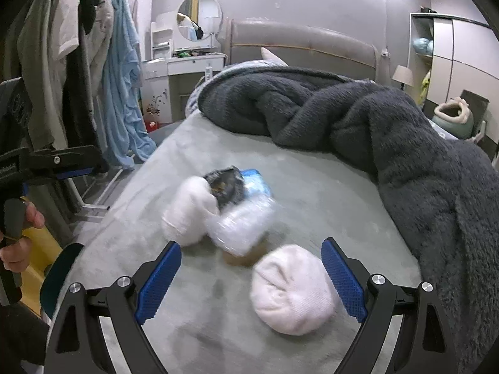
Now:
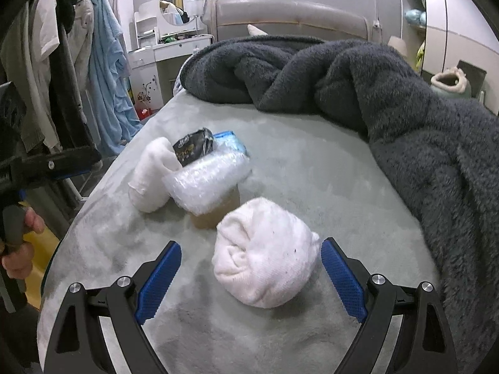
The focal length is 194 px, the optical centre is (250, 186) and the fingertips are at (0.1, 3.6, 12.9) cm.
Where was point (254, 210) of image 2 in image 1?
[291, 256]
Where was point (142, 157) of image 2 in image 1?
[182, 196]
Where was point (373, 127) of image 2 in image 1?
[383, 172]
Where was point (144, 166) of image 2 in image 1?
[186, 207]
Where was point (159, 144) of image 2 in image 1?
[198, 186]
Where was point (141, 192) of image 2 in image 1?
[181, 231]
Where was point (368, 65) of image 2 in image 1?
[385, 115]
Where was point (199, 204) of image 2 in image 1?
[241, 249]
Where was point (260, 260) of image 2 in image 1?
[300, 300]
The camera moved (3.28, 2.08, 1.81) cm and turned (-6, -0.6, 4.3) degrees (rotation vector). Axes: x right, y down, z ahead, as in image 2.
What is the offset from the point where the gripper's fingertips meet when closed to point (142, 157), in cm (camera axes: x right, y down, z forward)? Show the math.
Same point in image 1: (182, 196)
Lens distortion: too large to triangulate
Depth ≈ 13.9 cm
Right of the camera ≈ -8.8 cm
Down from the camera ≈ -2.4 cm
Offset = (right, down, depth) - fingertips = (-8.8, -2.4, 13.9) - (0.1, 3.6, 12.9) = (-8.9, -6.0, 1.0) cm
Between the fingers? no
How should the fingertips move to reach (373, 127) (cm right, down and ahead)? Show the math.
Same point in image 1: (383, 172)
Lens distortion: too large to triangulate
Depth ≈ 22.6 cm
Right of the camera ≈ 17.4 cm
Down from the camera ≈ -8.5 cm
Offset = (right, down, depth) - fingertips = (17.4, -8.5, 22.6) - (0.1, 3.6, 12.9) = (17.3, -12.1, 9.7) cm
Between the fingers? no
